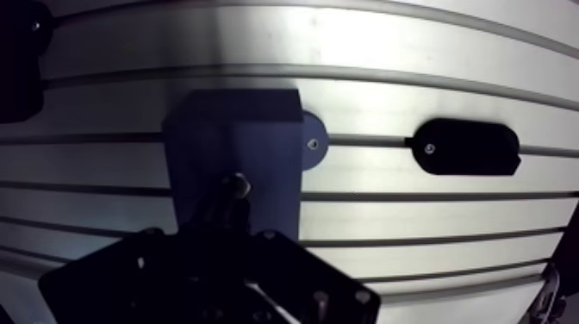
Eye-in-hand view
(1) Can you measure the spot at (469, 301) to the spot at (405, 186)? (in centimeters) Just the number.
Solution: 19.2
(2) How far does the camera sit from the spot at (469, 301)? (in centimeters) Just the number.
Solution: 32.3
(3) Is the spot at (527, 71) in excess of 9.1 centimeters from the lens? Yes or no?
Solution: yes
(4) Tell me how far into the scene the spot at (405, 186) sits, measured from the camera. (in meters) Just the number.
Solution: 0.262
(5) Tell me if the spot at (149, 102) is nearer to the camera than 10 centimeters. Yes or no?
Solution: no
